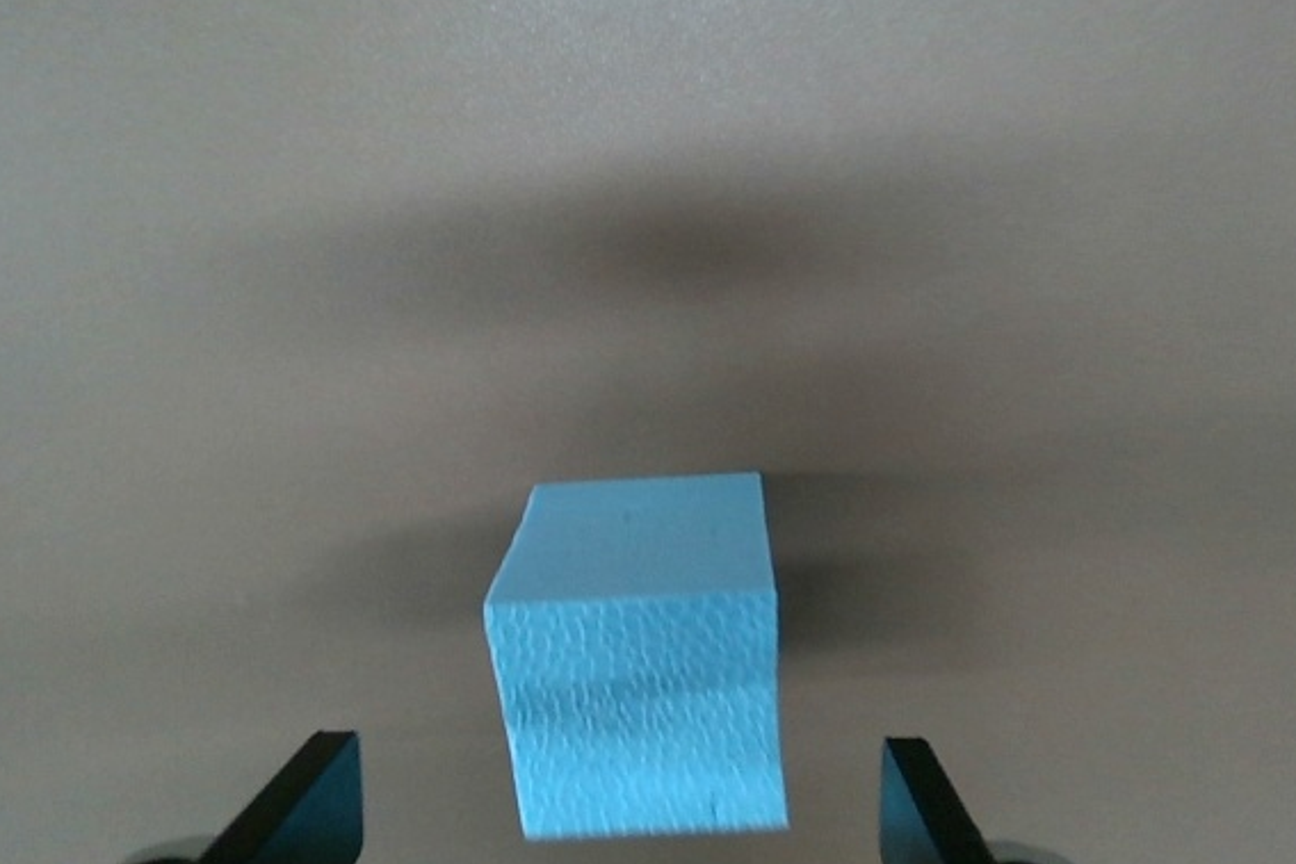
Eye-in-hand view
1. Let's figure out how wide the blue block is. (Unit: mm) No need to be exact.
56
2. Can you estimate how long the blue block is (mm)? No need to be exact.
84
